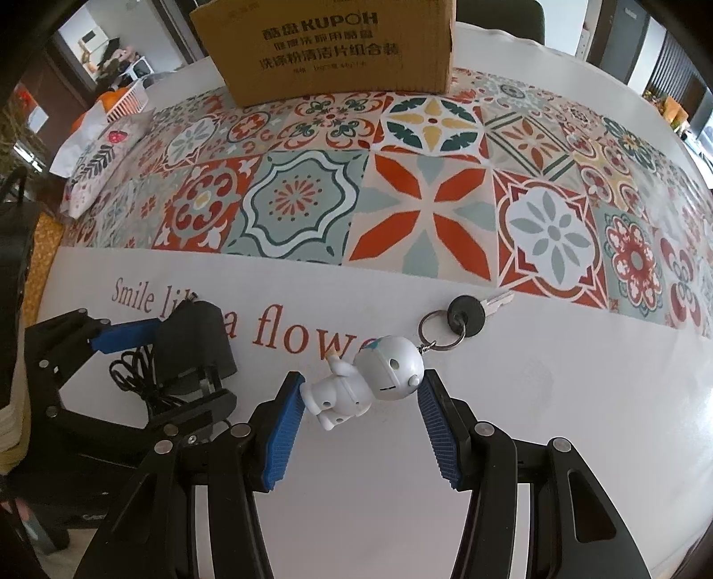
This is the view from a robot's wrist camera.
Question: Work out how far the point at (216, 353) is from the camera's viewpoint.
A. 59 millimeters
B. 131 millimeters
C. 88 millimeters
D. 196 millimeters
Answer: B. 131 millimeters

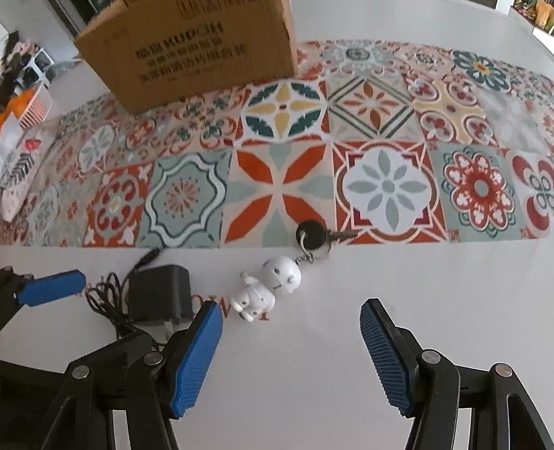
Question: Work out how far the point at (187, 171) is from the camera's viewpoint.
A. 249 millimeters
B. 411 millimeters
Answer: A. 249 millimeters

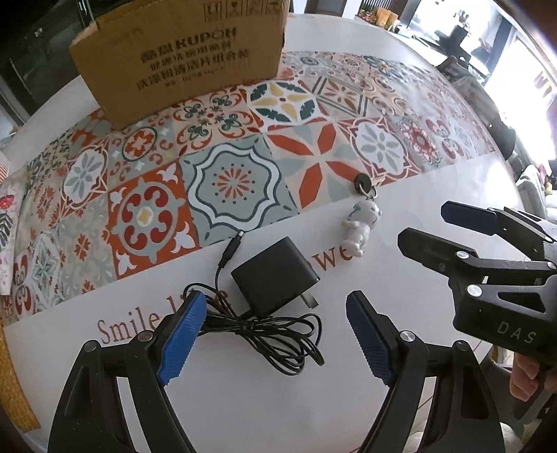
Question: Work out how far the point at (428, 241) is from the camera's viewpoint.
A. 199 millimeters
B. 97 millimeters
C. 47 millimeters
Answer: B. 97 millimeters

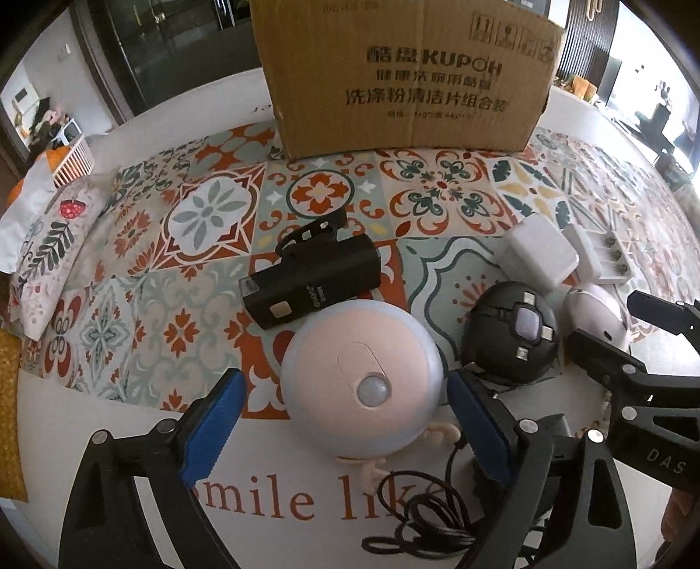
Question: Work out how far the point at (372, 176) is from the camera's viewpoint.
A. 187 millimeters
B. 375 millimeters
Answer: A. 187 millimeters

